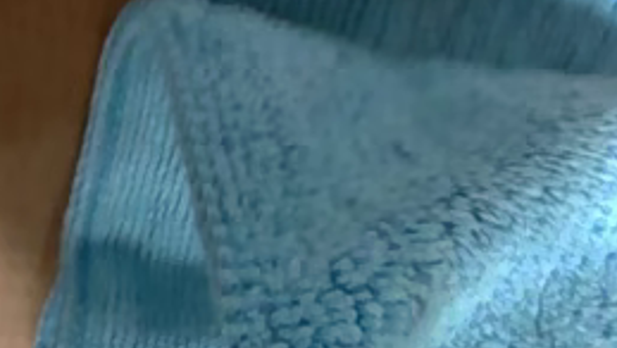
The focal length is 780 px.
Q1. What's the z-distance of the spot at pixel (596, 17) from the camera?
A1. 16.8 centimetres from the camera.

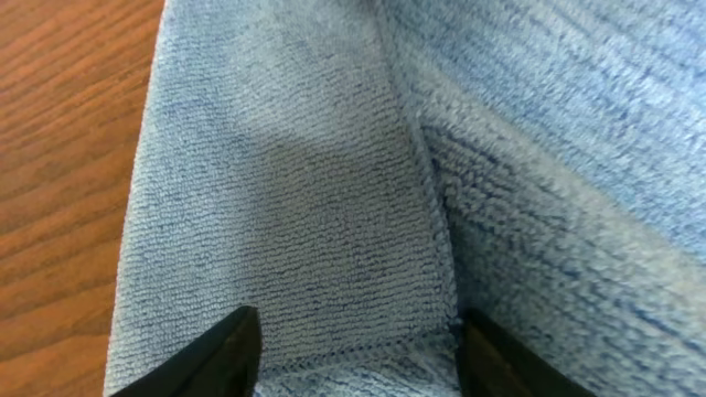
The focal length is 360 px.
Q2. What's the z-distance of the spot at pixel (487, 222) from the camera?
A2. 8.7 centimetres from the camera.

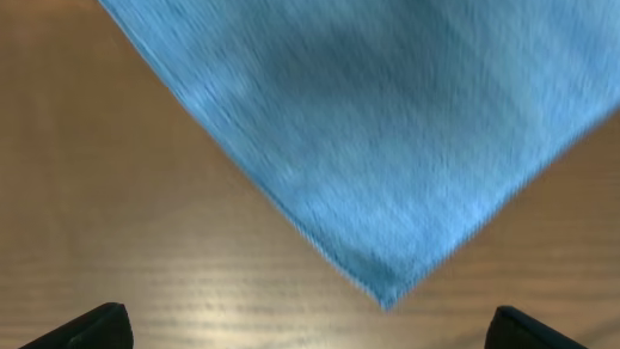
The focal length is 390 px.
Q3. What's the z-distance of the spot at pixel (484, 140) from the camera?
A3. 19.9 centimetres from the camera.

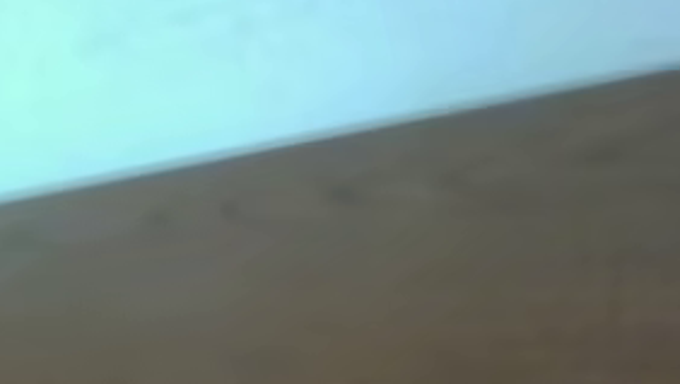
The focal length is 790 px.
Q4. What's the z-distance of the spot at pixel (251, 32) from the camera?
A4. 74.1 centimetres from the camera.

